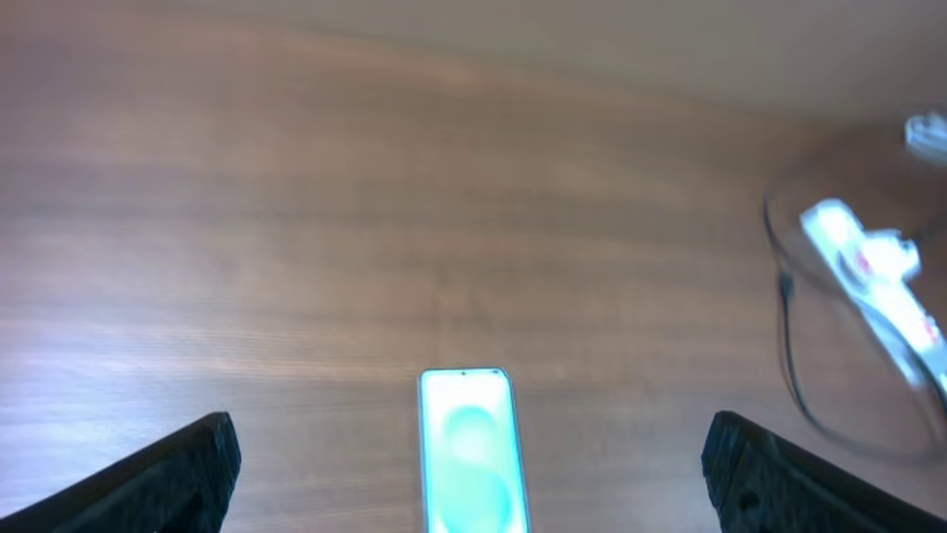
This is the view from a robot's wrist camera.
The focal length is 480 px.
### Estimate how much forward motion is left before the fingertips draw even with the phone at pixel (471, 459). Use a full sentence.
Counting only the direction the gripper points, the phone at pixel (471, 459) is ahead of the jaw tips by 17.8 centimetres.

